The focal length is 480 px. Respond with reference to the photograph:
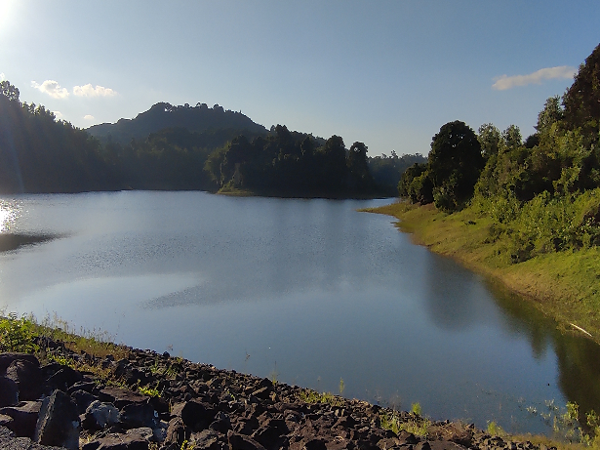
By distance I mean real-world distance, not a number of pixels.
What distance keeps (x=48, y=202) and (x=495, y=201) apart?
44134mm

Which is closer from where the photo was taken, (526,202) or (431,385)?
(431,385)

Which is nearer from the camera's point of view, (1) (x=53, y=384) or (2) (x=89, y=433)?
(2) (x=89, y=433)

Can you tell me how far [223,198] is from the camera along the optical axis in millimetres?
72251

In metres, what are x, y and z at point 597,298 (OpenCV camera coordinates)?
(8.17, 2.02, 14.39)

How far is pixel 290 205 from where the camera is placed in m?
61.3

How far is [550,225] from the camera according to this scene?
19.3 m

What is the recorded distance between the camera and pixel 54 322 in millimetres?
10935

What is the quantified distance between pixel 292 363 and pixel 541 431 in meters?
4.42

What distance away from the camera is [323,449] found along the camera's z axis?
4660 mm

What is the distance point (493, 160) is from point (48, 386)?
32.3 metres

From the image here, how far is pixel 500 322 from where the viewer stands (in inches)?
555

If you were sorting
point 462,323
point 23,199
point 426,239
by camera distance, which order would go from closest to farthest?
point 462,323 < point 426,239 < point 23,199

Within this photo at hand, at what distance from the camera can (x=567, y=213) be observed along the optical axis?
18.9 metres

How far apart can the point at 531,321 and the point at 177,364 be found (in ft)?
34.1

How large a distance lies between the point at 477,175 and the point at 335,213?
695 inches

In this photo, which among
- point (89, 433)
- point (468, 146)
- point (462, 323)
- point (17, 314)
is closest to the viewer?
point (89, 433)

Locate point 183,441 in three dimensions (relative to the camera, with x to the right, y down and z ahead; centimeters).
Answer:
(-104, 193, 422)

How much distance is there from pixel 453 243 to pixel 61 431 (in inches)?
1010

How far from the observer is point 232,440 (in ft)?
14.1

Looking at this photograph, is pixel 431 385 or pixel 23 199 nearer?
pixel 431 385

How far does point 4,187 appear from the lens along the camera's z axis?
66555mm

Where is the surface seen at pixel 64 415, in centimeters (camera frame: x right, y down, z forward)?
(-184, 149, 358)
